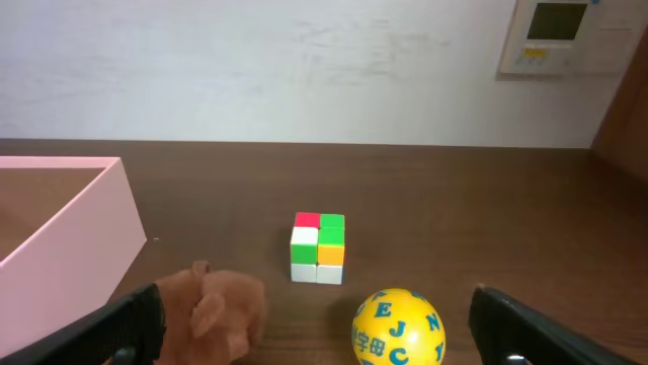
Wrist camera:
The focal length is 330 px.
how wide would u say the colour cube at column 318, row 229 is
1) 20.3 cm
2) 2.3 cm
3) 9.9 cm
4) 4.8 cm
4)
